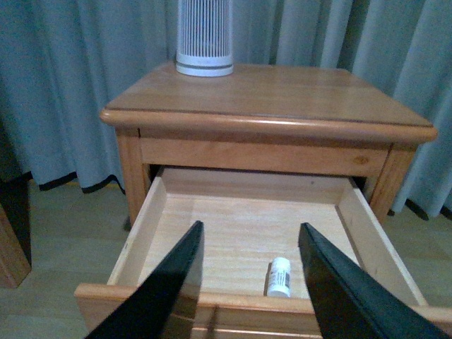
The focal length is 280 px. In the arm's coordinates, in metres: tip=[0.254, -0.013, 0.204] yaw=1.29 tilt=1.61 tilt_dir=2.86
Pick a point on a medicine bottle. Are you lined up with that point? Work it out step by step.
Medicine bottle: at (280, 276)
Where the gripper would land if lowered vertically: below the picture
Gap right in the picture: about 0.063 m
Gap up in the picture: about 0.149 m
Picture right, in the arm's axes = (cos(yaw), sin(yaw)) = (cos(1.29), sin(1.29)) = (0.277, 0.961)
Picture up, in the arm's axes = (-sin(yaw), cos(yaw)) = (-0.961, 0.277)
Move = gap right * picture right + gap up * picture up = 0.063 * (0.277, 0.961) + 0.149 * (-0.961, 0.277) = (-0.126, 0.102) m
Goal = tip + move = (0.254, -0.013) + (-0.126, 0.102) = (0.128, 0.089) m
Distance to move = sqrt((-0.126)^2 + 0.102^2) = 0.162 m
Lined up (within 0.02 m)? 0.162 >= 0.02, so no
